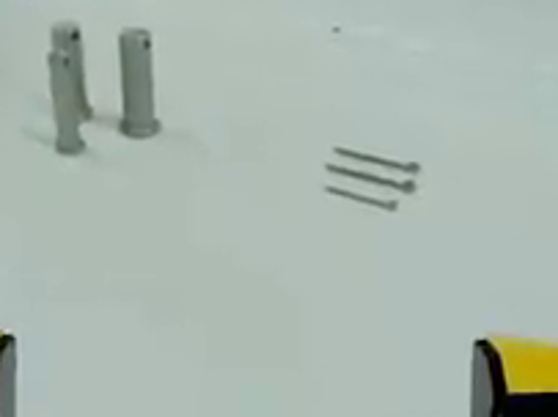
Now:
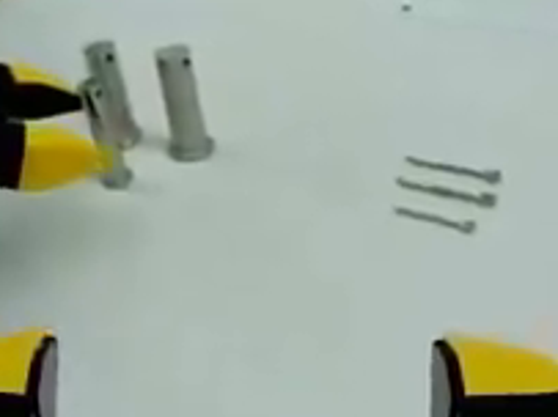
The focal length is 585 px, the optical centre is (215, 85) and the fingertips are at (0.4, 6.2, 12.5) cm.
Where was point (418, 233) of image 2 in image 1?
[345, 209]
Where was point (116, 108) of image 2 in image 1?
[76, 83]
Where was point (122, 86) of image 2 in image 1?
[82, 65]
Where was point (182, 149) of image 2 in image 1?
[132, 126]
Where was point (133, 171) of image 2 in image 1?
[85, 141]
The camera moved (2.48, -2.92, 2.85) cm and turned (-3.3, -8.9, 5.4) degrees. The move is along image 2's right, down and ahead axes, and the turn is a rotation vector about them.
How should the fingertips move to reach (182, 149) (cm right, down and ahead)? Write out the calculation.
In image 1: (132, 126)
Lens distortion: small
Corrected for the turn = (132, 126) rotated by (3.3, 8.9, -5.4) degrees = (226, 95)
Parallax in y = 95 − 149 = -54 px
Pixels from centre = 95 − 85 = 10 px
Depth = (focal length × move down − pixels from centre × move ahead) / parallax = (585 × (-2.92) − 10 × 2.85) / (-54) = (-1708.2 − 28.5) / (-54) = -1736.7 / (-54) = 32.2 cm
Right of the camera = (x − centre x) × depth / focal length = (182 − 215) × 32.2 / 585 = -1.8 cm
Down from the camera = (y − centre y) × depth / focal length = (149 − 85) × 32.2 / 585 = 3.5 cm
Offset = (right, down, depth) − fingertips = (-1.8, 3.5, 32.2) − (0.4, 6.2, 12.5) = (-2.2, -2.7, 19.7) cm
Is that point where the fingertips would close? no
